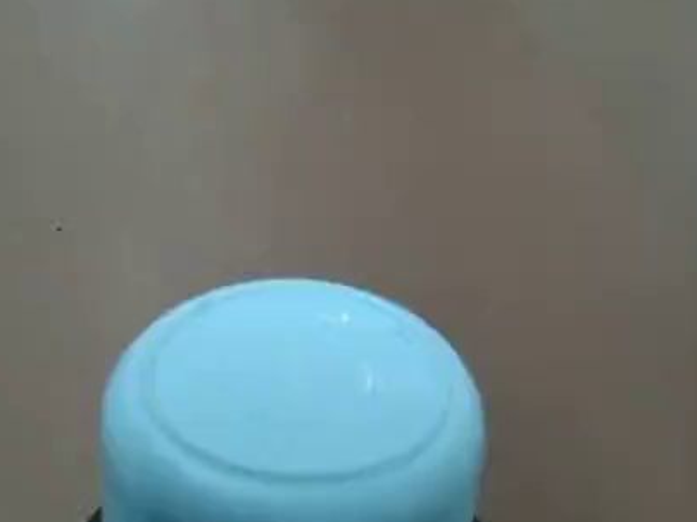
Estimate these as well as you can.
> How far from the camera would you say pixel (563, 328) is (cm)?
40.7 cm
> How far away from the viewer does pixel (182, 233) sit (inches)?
17.3 in
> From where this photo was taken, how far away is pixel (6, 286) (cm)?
41.1 cm
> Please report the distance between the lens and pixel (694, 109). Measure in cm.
52.2 cm
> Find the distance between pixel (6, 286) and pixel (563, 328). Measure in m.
0.345 m
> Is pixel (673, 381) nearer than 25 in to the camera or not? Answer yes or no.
yes
